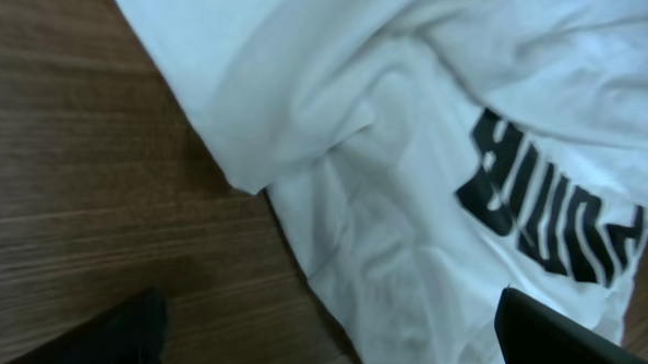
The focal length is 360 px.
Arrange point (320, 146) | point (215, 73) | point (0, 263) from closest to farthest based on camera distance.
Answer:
point (0, 263) → point (215, 73) → point (320, 146)

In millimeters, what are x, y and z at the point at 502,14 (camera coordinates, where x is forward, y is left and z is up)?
(218, -113, 106)

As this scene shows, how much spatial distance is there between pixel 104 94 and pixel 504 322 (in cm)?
13.5

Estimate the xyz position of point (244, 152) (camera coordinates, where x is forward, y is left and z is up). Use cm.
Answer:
(13.8, 3.0, 1.2)

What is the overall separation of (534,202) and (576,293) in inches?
2.94

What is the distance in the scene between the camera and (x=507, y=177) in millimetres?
231

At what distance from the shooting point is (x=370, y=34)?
16.6 cm

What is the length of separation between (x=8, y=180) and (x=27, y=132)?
14 mm

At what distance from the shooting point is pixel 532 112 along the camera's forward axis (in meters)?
0.241

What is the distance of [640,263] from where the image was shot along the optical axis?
15.17 inches

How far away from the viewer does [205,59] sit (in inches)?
5.02

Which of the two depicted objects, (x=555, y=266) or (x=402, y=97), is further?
(x=555, y=266)

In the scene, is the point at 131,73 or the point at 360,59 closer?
the point at 131,73

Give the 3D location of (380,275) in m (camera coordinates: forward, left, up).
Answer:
(0.177, -0.028, -0.047)

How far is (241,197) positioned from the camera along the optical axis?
5.42 inches

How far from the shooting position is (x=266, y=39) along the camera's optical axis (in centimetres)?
13.9

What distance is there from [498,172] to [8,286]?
239 mm

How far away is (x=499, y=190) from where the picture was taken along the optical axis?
22.5cm

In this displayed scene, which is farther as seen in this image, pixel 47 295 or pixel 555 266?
pixel 555 266

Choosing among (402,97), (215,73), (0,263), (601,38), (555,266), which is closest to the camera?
(0,263)

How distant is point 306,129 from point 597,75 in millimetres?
266

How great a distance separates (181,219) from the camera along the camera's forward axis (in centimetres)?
12.7

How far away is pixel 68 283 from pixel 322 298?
0.095 m
